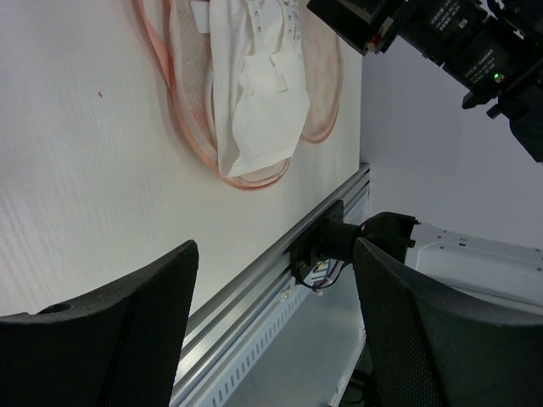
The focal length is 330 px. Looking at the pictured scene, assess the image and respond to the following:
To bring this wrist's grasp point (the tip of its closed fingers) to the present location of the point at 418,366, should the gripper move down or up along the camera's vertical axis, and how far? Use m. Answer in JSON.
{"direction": "down", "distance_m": 0.021}

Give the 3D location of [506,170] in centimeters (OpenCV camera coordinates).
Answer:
(46.0, -6.8, 65.8)

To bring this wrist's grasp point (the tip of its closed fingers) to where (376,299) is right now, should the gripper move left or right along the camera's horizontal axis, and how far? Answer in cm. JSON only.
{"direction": "right", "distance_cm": 3.6}

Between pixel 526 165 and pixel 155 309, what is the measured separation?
75.9 cm

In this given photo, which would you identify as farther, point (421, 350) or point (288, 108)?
point (288, 108)

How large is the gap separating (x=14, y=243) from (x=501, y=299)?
50.7 cm

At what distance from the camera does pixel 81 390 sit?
0.217 ft

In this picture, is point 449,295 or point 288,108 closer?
point 449,295

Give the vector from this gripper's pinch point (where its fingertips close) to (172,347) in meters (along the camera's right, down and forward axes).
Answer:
(-0.034, 0.030, -0.036)

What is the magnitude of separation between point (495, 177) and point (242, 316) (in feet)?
1.950

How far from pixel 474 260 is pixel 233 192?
319 millimetres

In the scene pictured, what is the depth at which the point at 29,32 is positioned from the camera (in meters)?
0.170

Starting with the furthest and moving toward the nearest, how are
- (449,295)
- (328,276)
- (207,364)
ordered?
(328,276), (207,364), (449,295)

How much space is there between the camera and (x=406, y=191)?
0.777 metres

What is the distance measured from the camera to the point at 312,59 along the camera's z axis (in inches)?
17.93

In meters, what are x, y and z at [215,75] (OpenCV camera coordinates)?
(-0.046, -0.098, 0.248)

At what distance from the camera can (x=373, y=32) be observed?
31.3 centimetres

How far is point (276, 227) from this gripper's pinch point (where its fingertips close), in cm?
28.5

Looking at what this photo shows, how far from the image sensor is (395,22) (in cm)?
27.9

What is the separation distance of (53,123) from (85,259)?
3.38 inches

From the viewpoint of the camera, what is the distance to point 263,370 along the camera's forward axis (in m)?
0.464

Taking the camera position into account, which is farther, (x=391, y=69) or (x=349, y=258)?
(x=391, y=69)

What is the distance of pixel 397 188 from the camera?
2.579 ft

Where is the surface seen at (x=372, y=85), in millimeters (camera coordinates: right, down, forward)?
(207, -259, 716)

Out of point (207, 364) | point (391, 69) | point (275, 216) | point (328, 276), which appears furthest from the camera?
point (391, 69)

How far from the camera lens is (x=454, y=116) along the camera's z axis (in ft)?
2.184

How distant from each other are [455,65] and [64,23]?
295 mm
